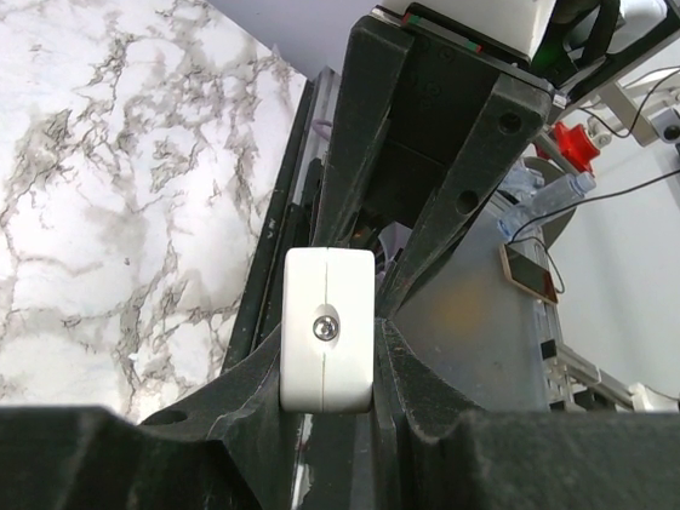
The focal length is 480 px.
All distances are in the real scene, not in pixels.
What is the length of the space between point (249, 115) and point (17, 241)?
0.310 metres

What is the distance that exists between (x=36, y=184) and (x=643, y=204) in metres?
2.564

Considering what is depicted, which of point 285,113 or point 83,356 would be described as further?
point 285,113

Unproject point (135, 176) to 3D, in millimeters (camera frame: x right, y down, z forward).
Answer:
(-191, -73, 452)

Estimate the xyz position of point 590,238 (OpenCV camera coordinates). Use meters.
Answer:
(1.298, -0.088, 2.392)

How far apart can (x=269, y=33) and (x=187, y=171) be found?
0.320m

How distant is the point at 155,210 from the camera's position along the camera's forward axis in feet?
1.476

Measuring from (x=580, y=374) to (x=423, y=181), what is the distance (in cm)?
74.4

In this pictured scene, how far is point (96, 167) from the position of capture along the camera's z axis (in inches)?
16.94

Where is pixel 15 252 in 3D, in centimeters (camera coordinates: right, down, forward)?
(-24.0, -0.2, 35.8)

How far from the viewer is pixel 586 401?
80.7cm

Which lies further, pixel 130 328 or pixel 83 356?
pixel 130 328

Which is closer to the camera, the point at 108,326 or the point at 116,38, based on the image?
the point at 108,326

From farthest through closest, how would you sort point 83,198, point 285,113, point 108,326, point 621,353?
point 621,353
point 285,113
point 83,198
point 108,326

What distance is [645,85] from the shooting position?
2.304 feet

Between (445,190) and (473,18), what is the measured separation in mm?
61

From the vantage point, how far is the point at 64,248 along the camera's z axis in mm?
381

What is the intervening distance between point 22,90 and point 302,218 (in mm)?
289

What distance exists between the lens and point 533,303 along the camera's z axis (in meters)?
0.845

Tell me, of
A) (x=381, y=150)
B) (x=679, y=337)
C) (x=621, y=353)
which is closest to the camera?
(x=381, y=150)

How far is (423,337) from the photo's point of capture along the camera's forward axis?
23.90 inches

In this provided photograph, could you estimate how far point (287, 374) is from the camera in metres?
0.094

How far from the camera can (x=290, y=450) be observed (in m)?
0.115
